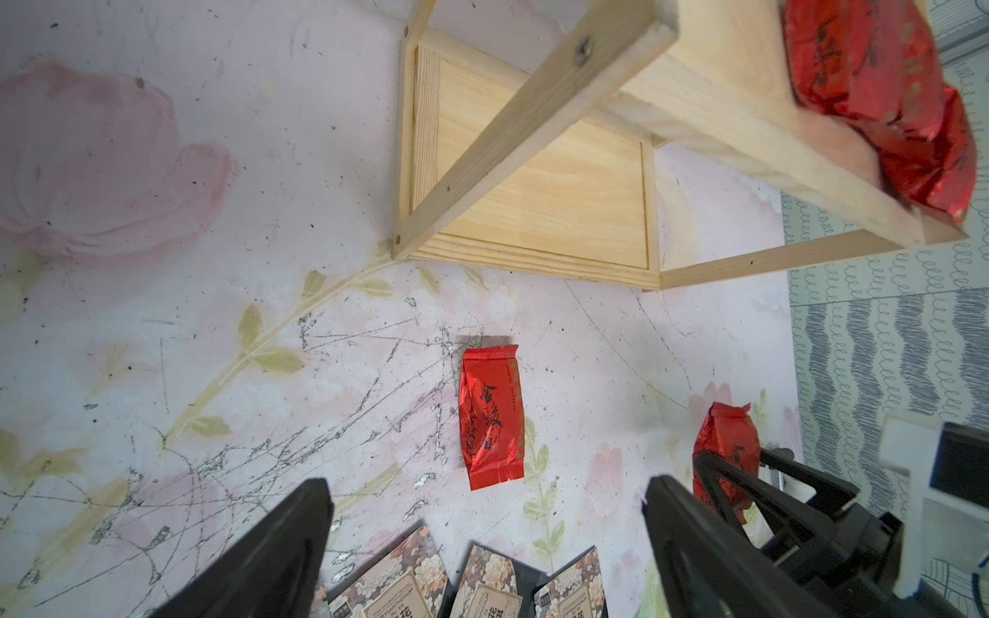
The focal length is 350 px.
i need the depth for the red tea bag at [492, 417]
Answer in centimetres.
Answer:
About 27.3 centimetres.
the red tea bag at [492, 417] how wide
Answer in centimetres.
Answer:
About 5.3 centimetres.
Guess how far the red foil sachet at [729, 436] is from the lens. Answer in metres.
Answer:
About 0.267 metres.
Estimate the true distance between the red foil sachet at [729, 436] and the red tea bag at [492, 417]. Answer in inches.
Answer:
About 7.2 inches.
